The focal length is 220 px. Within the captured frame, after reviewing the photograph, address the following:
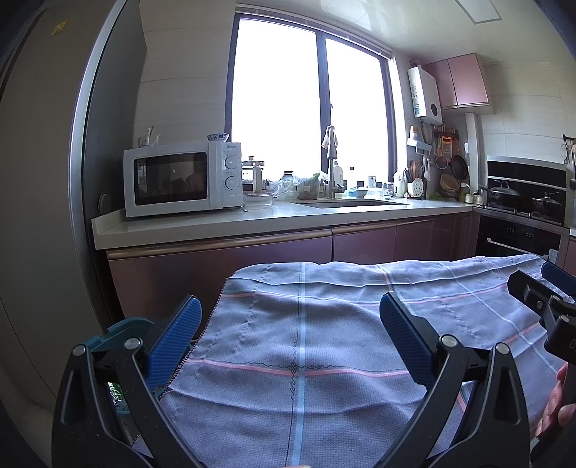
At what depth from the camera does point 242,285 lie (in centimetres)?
35.7

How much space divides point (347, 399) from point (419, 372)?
0.133 m

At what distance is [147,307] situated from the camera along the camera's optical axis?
0.523 metres

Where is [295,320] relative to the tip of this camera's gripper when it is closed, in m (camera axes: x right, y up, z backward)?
(0.006, -0.084, -0.152)

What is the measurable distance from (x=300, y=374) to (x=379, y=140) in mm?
1890

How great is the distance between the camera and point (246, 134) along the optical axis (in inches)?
47.81

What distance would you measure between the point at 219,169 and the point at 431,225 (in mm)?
1053

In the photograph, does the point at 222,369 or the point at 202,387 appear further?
the point at 222,369

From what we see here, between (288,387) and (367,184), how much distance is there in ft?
4.912

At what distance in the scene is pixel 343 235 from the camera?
753 mm

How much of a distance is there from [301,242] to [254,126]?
899mm

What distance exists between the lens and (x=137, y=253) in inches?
19.22

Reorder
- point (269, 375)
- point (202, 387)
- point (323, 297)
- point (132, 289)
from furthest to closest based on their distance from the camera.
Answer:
point (132, 289)
point (323, 297)
point (269, 375)
point (202, 387)

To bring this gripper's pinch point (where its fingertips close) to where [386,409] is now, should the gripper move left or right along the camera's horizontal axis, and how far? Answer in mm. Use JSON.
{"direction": "right", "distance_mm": 84}

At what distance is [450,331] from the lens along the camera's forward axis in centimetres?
22.6

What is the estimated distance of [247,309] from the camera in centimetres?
30.7

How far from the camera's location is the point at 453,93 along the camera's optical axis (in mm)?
1382

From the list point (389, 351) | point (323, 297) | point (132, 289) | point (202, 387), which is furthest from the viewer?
point (132, 289)

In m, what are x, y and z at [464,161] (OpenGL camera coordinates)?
(1.736, 0.708, -1.617)

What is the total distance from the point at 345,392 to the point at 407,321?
13.7cm

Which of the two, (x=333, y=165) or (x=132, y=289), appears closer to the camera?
(x=132, y=289)

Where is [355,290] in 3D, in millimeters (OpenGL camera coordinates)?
(113, -100, -363)

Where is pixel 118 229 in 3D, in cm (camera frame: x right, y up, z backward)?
(-49.6, 1.0, -49.9)

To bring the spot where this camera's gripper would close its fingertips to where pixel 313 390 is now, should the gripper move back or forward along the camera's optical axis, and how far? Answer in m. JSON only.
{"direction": "forward", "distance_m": 0.037}

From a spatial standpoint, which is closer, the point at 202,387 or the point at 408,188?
the point at 202,387

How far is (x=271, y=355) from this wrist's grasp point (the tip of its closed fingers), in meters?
0.130

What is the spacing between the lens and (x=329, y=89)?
135.6cm
